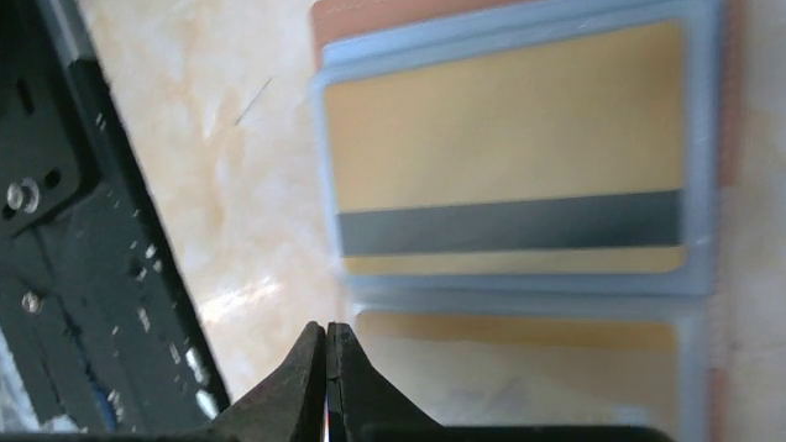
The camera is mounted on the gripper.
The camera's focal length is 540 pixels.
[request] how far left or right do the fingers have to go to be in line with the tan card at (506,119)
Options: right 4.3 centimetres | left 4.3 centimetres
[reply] right 4.3 centimetres
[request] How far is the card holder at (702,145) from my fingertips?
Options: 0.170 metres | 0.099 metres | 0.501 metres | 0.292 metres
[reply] 0.099 metres
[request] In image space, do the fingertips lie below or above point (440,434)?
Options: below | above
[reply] above
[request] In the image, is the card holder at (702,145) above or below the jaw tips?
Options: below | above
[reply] above
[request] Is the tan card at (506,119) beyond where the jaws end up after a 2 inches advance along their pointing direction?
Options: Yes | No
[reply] No
